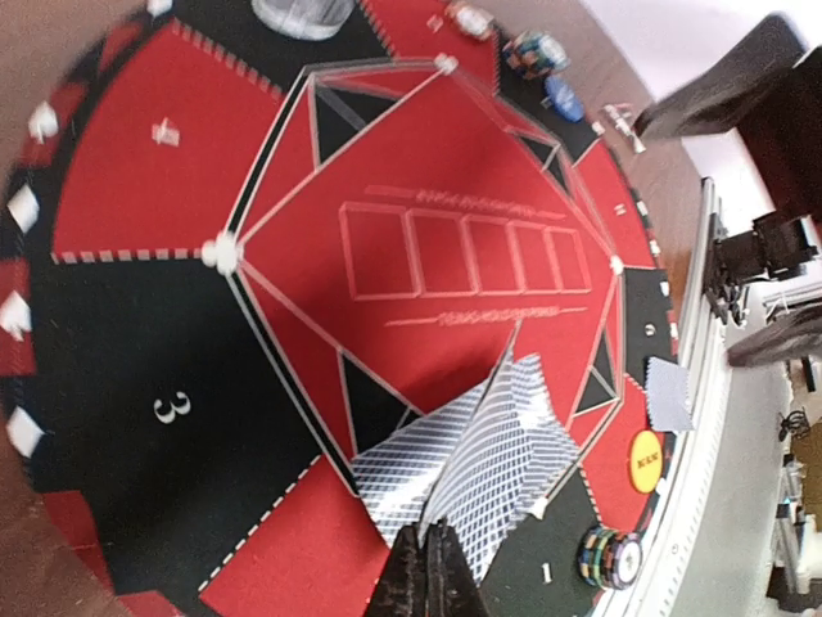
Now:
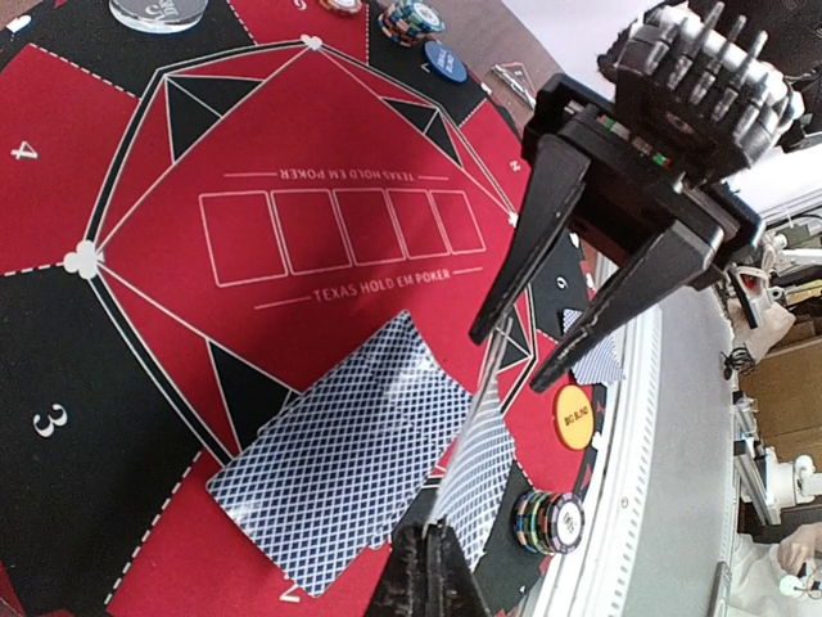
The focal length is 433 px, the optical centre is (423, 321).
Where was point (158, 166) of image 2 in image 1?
[301, 169]
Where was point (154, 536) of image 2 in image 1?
[261, 531]
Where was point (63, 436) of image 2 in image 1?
[183, 424]
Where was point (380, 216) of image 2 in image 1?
[503, 248]
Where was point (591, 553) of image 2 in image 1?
[637, 593]
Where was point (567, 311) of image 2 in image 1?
[651, 359]
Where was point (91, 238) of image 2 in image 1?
[232, 231]
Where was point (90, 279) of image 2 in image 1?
[228, 274]
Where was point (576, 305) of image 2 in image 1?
[660, 353]
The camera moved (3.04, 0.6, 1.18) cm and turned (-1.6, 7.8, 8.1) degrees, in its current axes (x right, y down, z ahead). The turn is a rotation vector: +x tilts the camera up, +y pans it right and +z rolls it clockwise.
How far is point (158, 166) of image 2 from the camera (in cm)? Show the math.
Same point in image 1: (301, 169)
Lens distortion: too large to triangulate
Depth by eye ≈ 16.4 cm
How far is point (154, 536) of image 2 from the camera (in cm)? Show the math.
Same point in image 1: (261, 531)
Lens distortion: too large to triangulate
Depth by eye ≈ 12.6 cm
